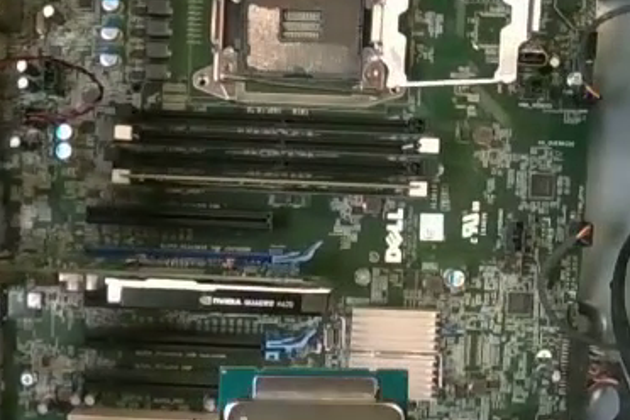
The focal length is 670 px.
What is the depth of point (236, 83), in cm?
32.5
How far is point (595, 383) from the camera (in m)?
0.329
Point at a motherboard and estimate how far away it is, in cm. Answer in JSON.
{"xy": [297, 148], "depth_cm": 32.4}
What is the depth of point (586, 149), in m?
0.327
